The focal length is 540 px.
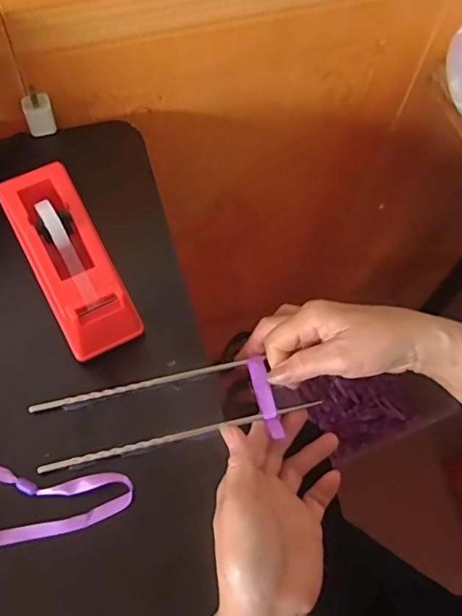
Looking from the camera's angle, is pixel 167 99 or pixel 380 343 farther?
pixel 167 99

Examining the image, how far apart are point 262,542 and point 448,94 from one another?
0.539m

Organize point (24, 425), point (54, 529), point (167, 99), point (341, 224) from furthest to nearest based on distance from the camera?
point (341, 224)
point (167, 99)
point (24, 425)
point (54, 529)

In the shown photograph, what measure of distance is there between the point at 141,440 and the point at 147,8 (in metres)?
0.396

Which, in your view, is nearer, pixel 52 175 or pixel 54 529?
pixel 54 529

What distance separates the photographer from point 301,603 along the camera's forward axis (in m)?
0.323

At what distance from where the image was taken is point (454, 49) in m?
0.630

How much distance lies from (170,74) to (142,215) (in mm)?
170

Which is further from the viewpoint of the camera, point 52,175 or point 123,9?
point 123,9

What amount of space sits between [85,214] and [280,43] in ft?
1.019

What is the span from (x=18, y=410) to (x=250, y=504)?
0.670 feet

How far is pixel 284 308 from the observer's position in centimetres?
47.4

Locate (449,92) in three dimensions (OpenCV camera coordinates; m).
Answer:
(0.238, -0.234, 0.623)

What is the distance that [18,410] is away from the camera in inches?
16.35

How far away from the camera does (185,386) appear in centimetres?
43.2

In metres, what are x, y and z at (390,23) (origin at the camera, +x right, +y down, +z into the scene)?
(0.171, -0.307, 0.619)

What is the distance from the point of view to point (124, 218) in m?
0.517

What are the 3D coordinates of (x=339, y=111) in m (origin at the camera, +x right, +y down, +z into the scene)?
(0.135, -0.246, 0.708)

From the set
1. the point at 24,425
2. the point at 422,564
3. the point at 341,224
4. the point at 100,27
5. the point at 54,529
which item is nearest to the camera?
the point at 54,529

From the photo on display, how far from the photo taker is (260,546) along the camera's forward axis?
1.064ft

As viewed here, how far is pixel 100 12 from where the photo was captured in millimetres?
502

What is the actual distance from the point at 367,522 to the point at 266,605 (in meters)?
0.886

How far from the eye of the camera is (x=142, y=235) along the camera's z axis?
507 millimetres
